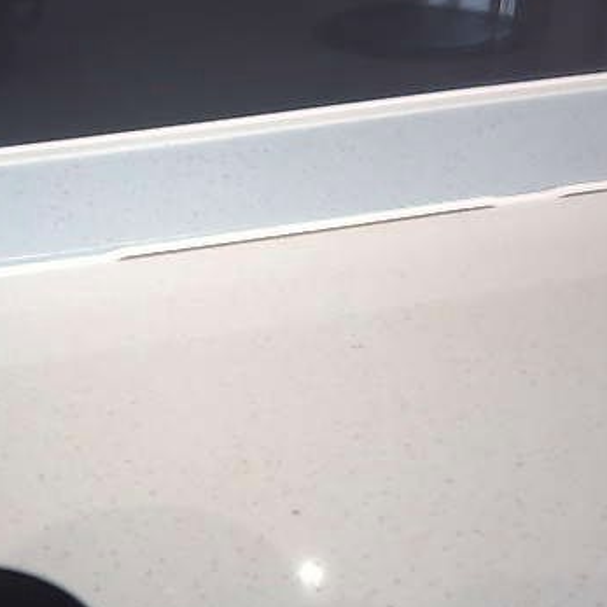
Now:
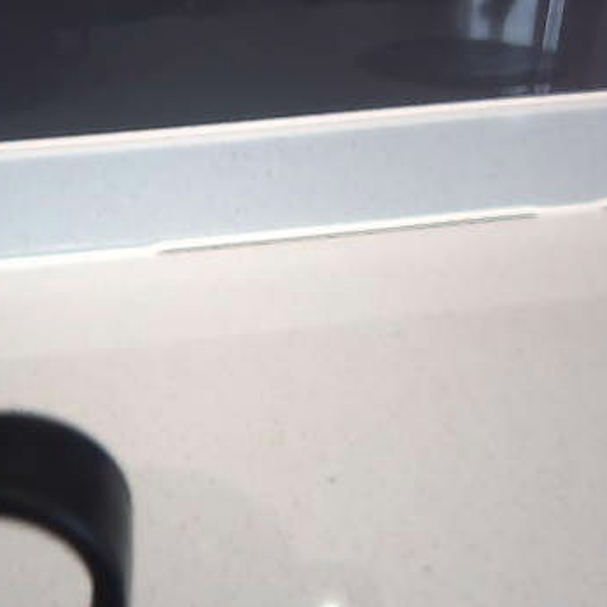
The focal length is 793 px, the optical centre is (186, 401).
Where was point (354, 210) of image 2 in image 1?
[315, 208]
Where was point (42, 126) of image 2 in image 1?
out of view
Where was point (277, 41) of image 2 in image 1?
[230, 38]
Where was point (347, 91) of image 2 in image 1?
[304, 87]
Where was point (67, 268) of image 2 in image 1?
[26, 279]
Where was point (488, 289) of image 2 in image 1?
[451, 290]
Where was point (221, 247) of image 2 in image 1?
[182, 250]
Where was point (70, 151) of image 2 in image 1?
[23, 160]
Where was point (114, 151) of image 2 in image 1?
[68, 158]
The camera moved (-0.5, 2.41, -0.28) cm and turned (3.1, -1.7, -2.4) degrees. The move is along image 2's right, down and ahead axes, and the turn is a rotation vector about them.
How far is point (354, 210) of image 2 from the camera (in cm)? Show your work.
In image 1: (315, 208)
Lens distortion: small
Corrected for the turn = (315, 208) rotated by (-3.1, 1.7, 2.4) degrees = (345, 258)
Disparity in y = 258 - 210 = 48 px
Pixels from centre = 258 - 401 = -143 px
Depth = (focal length · move down - pixels from centre · move ahead) / disparity = (793 · 2.41 - (-143) · (-0.28)) / 48 = (1911.13 - 40.04) / 48 = 1871.09 / 48 = 39.0 cm
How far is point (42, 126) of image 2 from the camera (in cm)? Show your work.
In image 1: out of view, so can't triangulate
Depth by eye ≈ 37.8 cm
